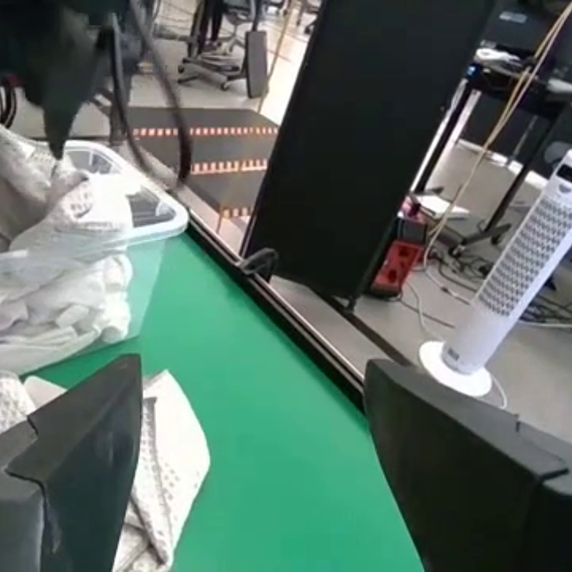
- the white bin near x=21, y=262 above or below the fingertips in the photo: Above.
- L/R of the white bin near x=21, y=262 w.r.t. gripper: Left.
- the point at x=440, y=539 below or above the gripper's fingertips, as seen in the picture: Below.
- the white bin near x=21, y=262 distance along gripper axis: 27 centimetres.
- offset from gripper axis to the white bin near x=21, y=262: 15 centimetres left and 6 centimetres down.
